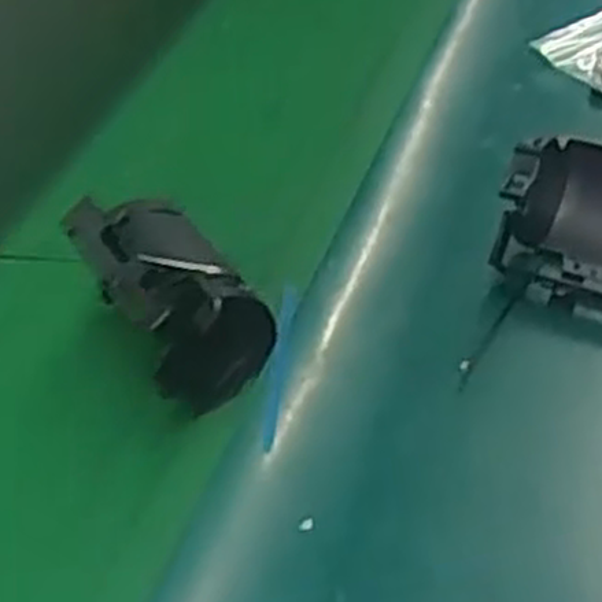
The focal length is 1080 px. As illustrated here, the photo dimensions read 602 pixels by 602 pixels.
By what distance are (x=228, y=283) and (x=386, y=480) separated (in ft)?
0.26

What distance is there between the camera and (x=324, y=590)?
0.936ft

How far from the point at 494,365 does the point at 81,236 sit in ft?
0.45

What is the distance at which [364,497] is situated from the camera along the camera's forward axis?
0.30 meters

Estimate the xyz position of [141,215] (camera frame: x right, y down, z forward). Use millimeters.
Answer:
(-52, -28, 367)

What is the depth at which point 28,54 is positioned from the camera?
0.66 meters

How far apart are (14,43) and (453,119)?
0.34 metres

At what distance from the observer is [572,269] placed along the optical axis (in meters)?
0.34

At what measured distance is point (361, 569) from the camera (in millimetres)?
289

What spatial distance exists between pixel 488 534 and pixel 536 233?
0.11 meters

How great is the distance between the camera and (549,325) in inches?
13.43

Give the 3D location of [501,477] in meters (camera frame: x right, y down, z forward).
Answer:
(0.058, 0.051, 0.307)

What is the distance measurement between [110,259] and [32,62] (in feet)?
1.19

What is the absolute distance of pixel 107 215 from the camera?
0.36 m

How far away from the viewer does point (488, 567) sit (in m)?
0.29

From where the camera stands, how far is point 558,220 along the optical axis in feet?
1.19

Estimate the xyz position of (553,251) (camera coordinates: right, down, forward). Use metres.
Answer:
(0.085, -0.017, 0.356)
